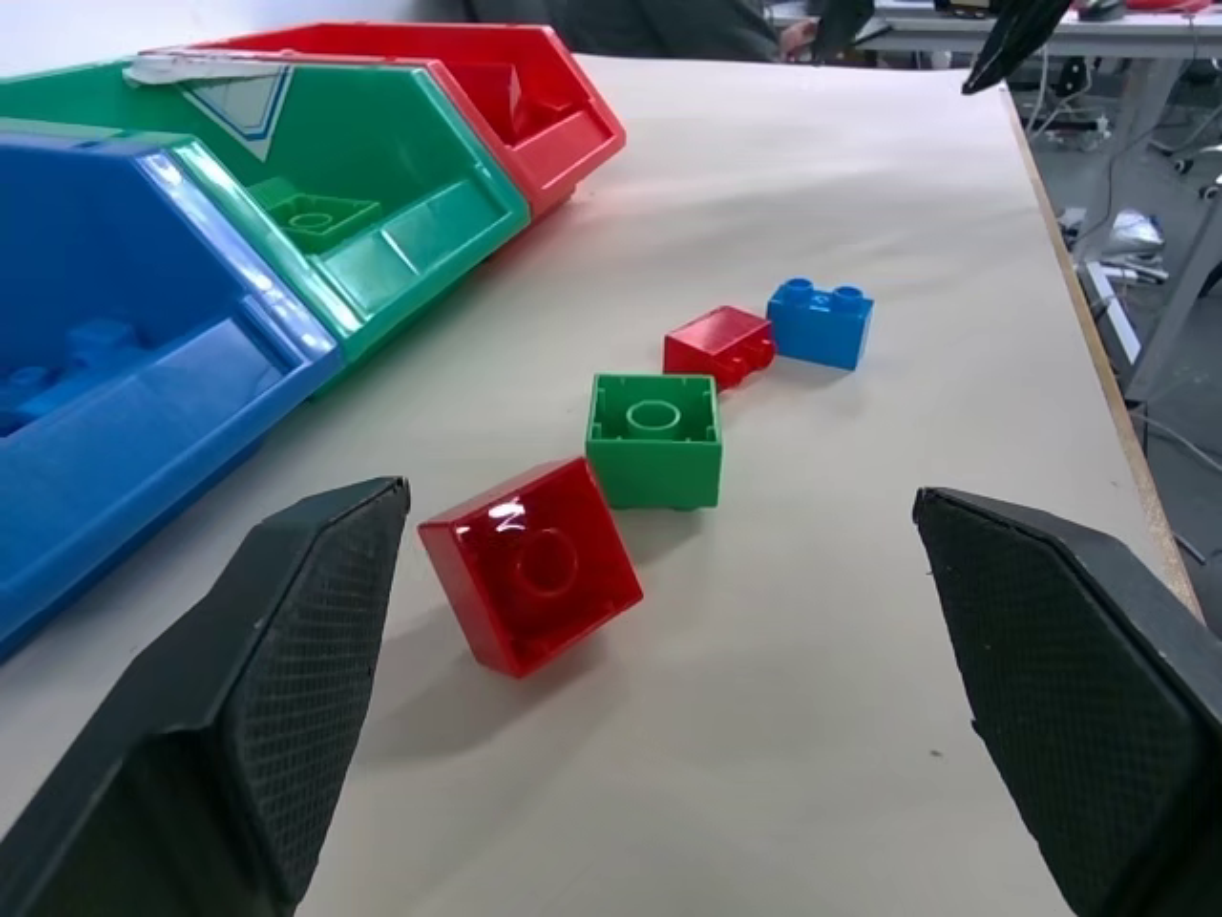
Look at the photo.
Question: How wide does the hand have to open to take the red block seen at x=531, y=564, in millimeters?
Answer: 36 mm wide.

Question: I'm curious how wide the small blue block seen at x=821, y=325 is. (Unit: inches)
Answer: It measures about 1.3 in.

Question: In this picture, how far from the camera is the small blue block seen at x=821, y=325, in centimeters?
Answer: It's about 24.8 cm away.

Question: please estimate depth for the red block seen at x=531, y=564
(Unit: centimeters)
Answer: It's about 14.8 cm away.

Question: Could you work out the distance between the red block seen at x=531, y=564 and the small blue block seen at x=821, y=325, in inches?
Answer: Around 5.8 in, point to point.

